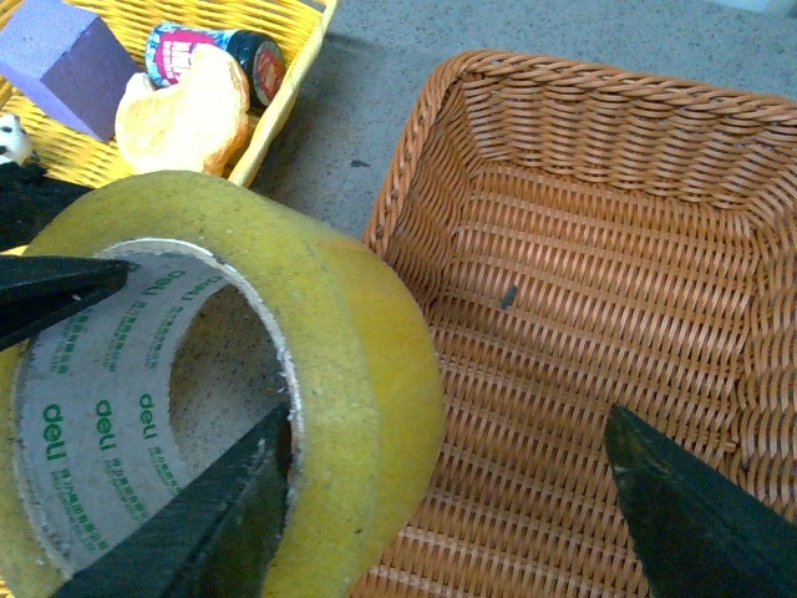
Q1. how far is the hand from the tape near (106, 464) at the finger tips
Report lengths in millimeters.
A1. 99

Q2. If you want to line up with the purple block near (62, 55), is it a left or a right move?
A2. left

Q3. By how much should the gripper move forward to bring its tips level with the basket near (585, 223) in millimeters?
A3. 203

Q4. How far left/right must the TCP travel to sit in line with the basket near (585, 223) in millimeters?
A4. right 102

Q5. Moving forward 400 mm along where it's aimed, does the hand stay short of the purple block near (62, 55)? Reply YES or NO.
A5. NO

